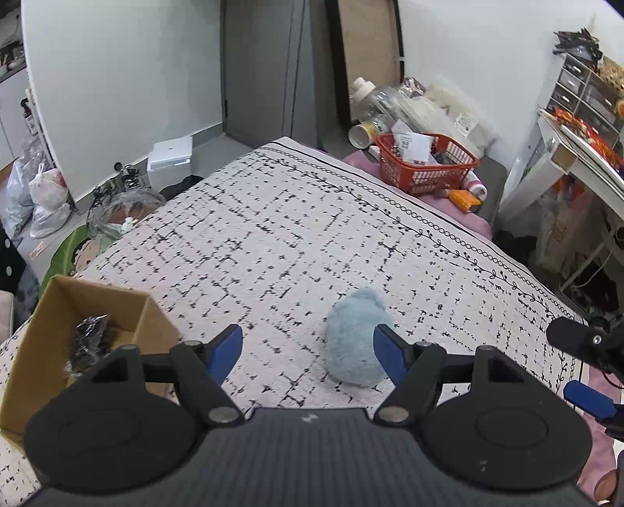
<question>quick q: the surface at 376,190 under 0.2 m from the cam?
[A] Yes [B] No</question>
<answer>[B]</answer>
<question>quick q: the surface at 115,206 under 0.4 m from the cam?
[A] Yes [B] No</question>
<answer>[B]</answer>
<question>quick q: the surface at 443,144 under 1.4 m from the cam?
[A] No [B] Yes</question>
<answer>[B]</answer>
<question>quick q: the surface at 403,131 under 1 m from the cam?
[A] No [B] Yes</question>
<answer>[B]</answer>
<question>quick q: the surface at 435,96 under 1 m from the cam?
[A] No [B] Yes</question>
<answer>[B]</answer>
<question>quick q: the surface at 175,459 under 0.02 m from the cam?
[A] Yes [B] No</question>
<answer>[B]</answer>
